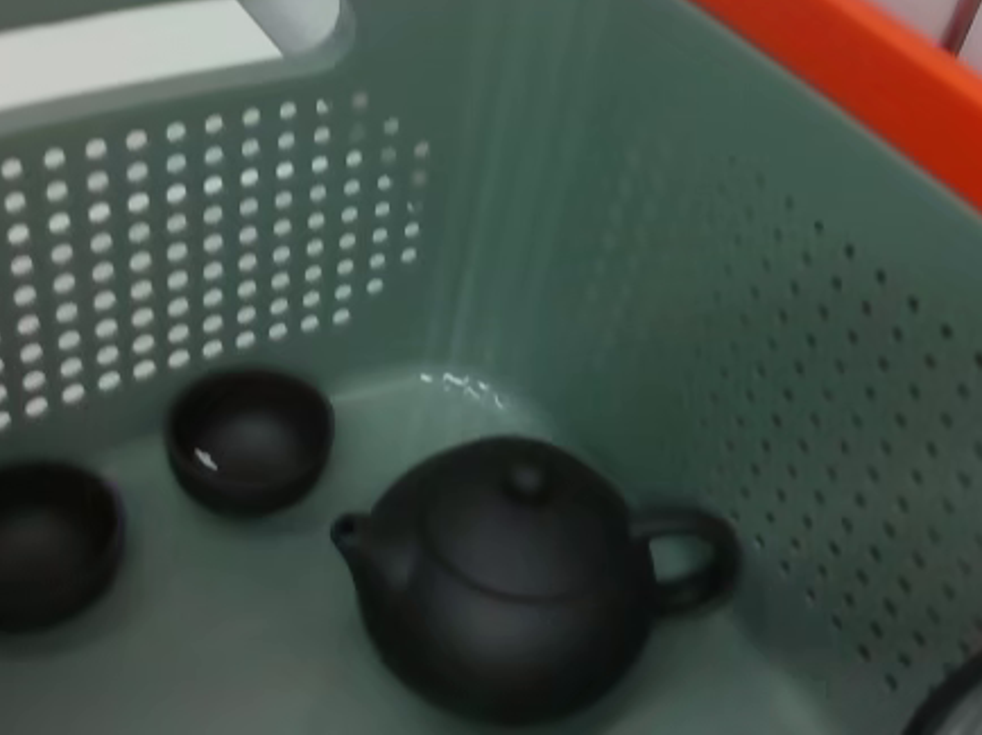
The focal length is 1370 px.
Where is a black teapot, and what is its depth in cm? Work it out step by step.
Location: (510, 589)
Edge pixels: (459, 449), (615, 679)
Apparent span = sqrt((615 - 459)**2 + (679 - 449)**2) = 278 px
True span ~ 7.3 cm
Depth = focal length * true span / apparent span = 1370 * 7.3 / 278 = 36.0 cm
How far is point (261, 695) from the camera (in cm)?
36.8
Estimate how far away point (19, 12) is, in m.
0.301
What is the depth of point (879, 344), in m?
0.337
